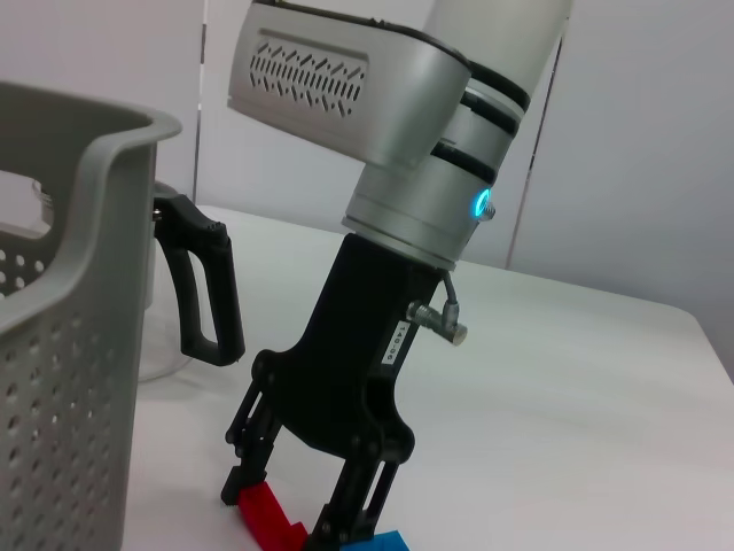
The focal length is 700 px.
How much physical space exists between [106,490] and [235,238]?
51.4 cm

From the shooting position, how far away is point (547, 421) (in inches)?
19.20

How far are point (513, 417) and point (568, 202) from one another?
379mm

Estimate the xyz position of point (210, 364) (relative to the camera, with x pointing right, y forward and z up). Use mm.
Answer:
(-105, 494, -59)

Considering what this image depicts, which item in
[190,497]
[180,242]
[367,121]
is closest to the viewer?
[367,121]

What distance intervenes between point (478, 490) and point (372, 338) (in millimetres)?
166

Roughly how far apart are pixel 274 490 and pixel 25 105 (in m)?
0.224

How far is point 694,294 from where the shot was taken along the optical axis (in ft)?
2.619

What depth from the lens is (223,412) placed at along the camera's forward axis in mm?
440

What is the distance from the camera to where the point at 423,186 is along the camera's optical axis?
0.270m

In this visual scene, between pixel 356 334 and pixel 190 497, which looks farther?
pixel 190 497

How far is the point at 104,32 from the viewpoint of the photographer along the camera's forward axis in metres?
0.785

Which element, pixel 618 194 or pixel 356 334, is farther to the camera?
pixel 618 194

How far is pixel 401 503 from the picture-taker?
15.04 inches

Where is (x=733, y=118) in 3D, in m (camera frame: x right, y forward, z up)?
(0.386, 0.729, 0.167)

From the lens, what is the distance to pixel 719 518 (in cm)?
41.3

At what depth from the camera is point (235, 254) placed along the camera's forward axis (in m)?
0.715
